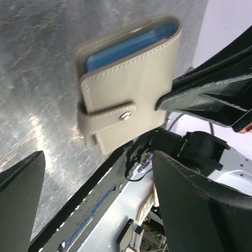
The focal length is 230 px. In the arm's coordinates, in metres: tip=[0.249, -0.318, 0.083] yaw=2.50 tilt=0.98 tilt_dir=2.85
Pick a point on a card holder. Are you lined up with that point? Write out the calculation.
Card holder: at (132, 100)
Where the gripper would land if lowered straight down: (21, 119)
Offset right in the picture ≈ 0.044 m
Offset up in the picture ≈ 0.021 m
Picture right, in the arm's axes = (cos(yaw), sin(yaw)) = (cos(2.50), sin(2.50)) = (-0.801, 0.598)
Picture up, in the arm's axes = (-sin(yaw), cos(yaw)) = (-0.598, -0.801)
Move = offset right · picture right + offset up · picture up = 0.044 · (-0.801, 0.598) + 0.021 · (-0.598, -0.801) = (-0.048, 0.009) m
New position = tip + move = (0.249, -0.318) + (-0.048, 0.009) = (0.201, -0.309) m
Length of the move = √((-0.048)² + 0.009²) = 0.049 m
Lined up (within 0.02 m)? 0.049 ≥ 0.02, so no
